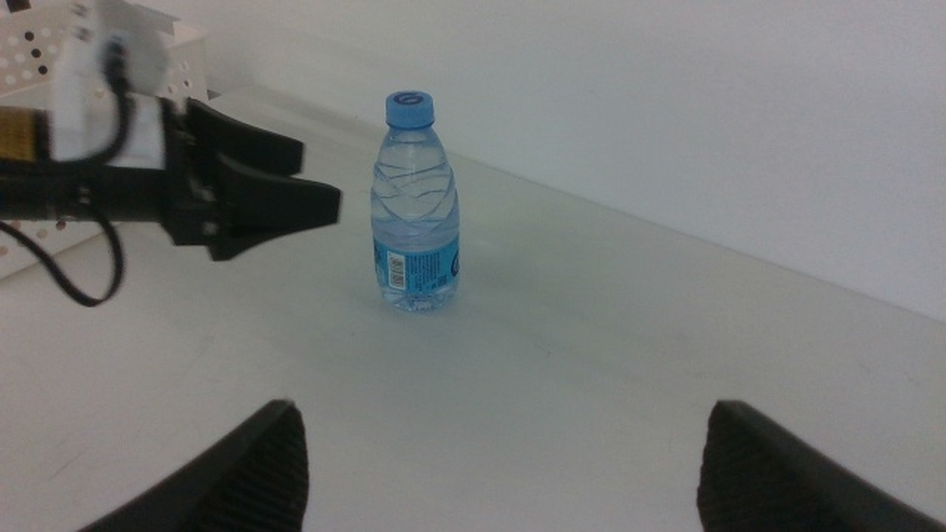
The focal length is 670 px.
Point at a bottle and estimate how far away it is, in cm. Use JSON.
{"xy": [416, 209], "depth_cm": 45.9}
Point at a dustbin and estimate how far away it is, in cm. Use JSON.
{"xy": [30, 62], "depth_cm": 64.1}
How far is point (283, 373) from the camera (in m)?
0.473
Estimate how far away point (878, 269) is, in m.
0.553
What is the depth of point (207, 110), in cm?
39.8
